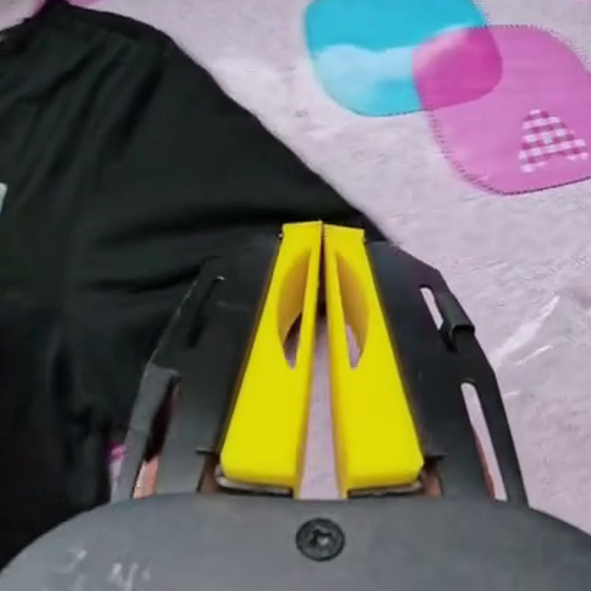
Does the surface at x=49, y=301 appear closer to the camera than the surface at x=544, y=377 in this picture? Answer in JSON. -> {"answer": false}
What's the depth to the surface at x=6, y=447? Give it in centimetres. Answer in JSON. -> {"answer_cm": 28.0}
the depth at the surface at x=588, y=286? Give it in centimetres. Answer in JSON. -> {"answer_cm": 23.2}
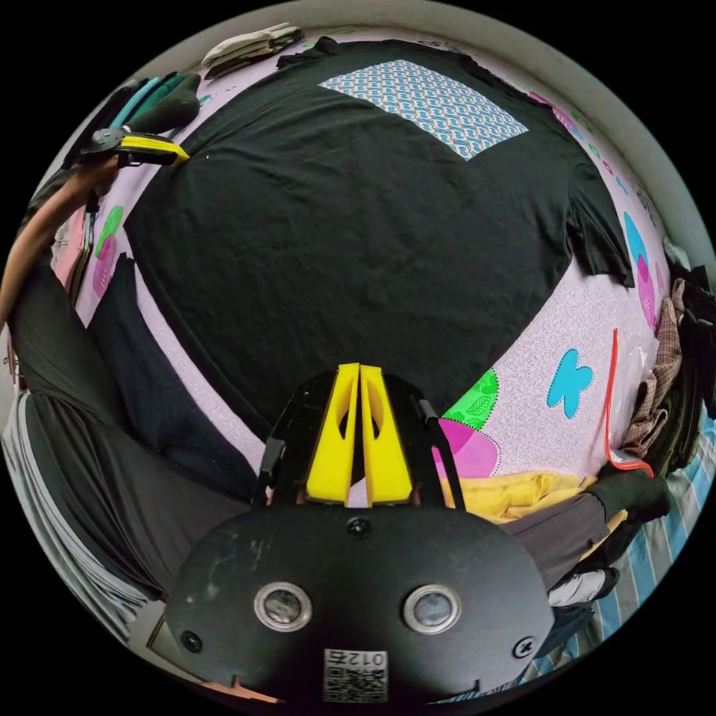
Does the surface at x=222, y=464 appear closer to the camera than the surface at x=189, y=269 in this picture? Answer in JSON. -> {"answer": false}
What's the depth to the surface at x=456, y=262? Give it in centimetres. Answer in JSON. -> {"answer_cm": 17.7}
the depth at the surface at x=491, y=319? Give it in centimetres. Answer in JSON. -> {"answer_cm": 18.3}
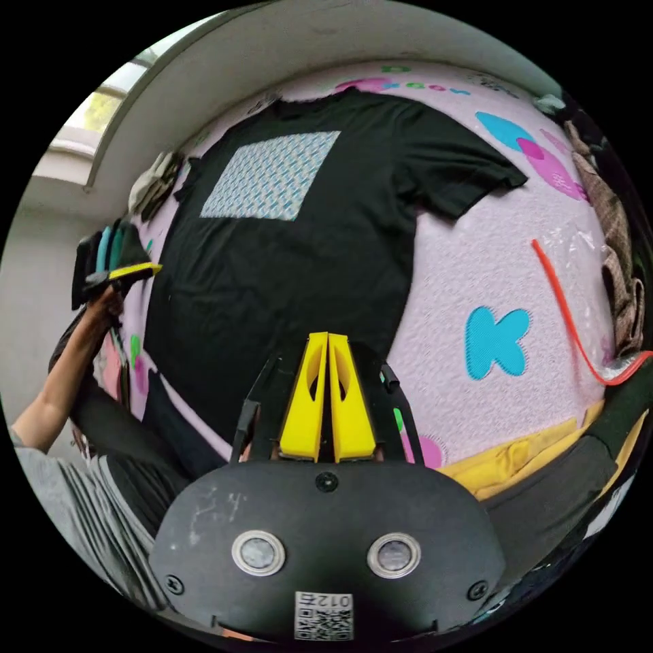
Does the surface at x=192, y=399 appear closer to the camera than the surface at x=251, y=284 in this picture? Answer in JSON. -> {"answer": false}
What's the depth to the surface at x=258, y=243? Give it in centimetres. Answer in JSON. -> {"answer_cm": 26.5}
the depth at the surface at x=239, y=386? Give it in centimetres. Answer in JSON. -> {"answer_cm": 27.7}
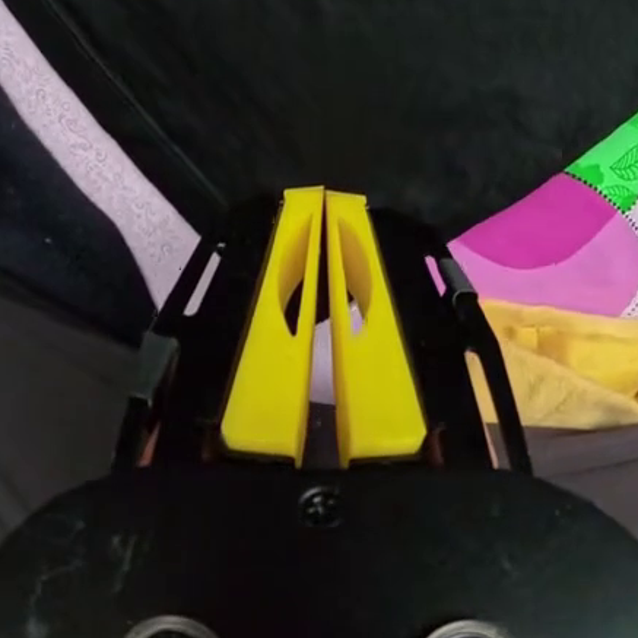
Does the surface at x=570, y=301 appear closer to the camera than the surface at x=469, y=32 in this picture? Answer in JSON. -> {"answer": false}
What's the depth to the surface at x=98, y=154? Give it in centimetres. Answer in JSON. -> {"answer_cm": 19.0}
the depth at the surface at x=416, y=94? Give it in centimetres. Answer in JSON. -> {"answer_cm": 15.4}
